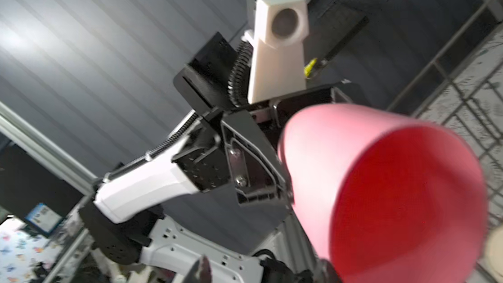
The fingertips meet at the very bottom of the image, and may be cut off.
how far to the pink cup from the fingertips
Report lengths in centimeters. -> 7.8
